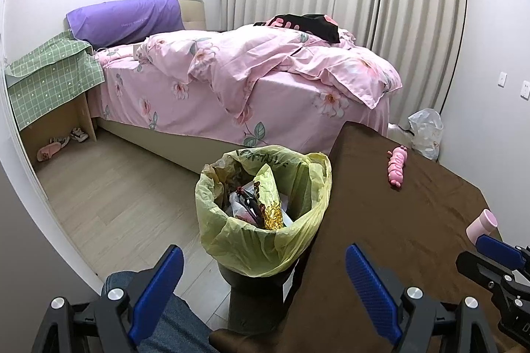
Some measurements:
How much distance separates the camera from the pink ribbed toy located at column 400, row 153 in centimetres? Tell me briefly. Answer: Maybe 45.6 cm.
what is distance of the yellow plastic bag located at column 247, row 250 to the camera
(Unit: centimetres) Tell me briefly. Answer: Roughly 32.1 cm from the viewpoint.
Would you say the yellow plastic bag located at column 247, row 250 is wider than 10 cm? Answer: yes
